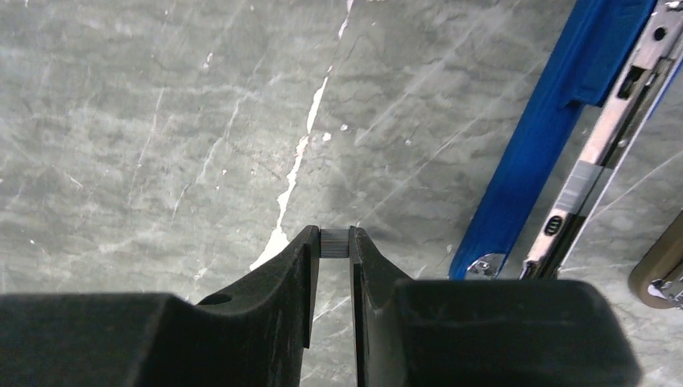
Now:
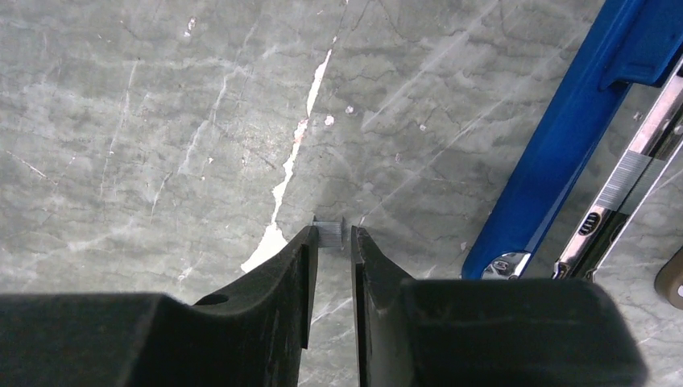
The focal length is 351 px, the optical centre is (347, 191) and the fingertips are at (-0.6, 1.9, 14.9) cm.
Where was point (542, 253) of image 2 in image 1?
[515, 253]
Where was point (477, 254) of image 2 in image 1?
[461, 255]
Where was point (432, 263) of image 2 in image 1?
[421, 264]
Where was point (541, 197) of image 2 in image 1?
[516, 204]
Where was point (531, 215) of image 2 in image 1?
[508, 220]
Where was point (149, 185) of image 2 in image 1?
[171, 193]
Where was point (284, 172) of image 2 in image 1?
[288, 182]
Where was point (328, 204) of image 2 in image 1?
[327, 210]
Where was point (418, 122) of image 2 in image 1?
[404, 137]
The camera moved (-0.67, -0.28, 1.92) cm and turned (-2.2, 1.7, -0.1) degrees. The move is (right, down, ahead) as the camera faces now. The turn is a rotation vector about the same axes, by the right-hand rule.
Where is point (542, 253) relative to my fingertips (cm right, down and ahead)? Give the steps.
Match in image 1: (515, 253)
Lens distortion: small
With the camera's turn undone = (515, 253) rotated by (2.2, -1.7, 0.1) degrees = (501, 239)
Disparity in x = 501 - 542 = -41 px
Pixels from centre = 501 - 347 = 154 px
Depth = (focal length * move right - pixels from centre * move ahead) / disparity = (351 * (-0.67) - 154 * 1.92) / (-41) = (-235.17 - 295.68) / (-41) = -530.85 / (-41) = 12.9 cm
Right of the camera = (x - centre x) * depth / focal length = (542 - 347) * 12.9 / 351 = 7.2 cm
Down from the camera = (y - centre y) * depth / focal length = (253 - 191) * 12.9 / 351 = 2.3 cm
From the fingertips = (right, down, depth) - fingertips = (7.2, 2.3, 12.9) - (-0.6, 1.9, 14.9) = (7.8, 0.4, -2.0) cm
Between the fingers? no
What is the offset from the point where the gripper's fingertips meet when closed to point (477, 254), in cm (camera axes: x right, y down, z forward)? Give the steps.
Match in image 1: (461, 255)
Lens distortion: small
With the camera's turn undone = (461, 255) rotated by (2.2, -1.7, 0.1) degrees = (449, 241)
Disparity in x = 449 - 477 = -28 px
Pixels from centre = 449 - 347 = 102 px
Depth = (focal length * move right - pixels from centre * move ahead) / disparity = (351 * (-0.67) - 102 * 1.92) / (-28) = (-235.17 - 195.84) / (-28) = -431.01 / (-28) = 15.4 cm
Right of the camera = (x - centre x) * depth / focal length = (477 - 347) * 15.4 / 351 = 5.7 cm
Down from the camera = (y - centre y) * depth / focal length = (254 - 191) * 15.4 / 351 = 2.8 cm
From the fingertips = (right, down, depth) - fingertips = (5.7, 2.8, 15.4) - (-0.6, 1.9, 14.9) = (6.3, 0.9, 0.5) cm
Between the fingers? no
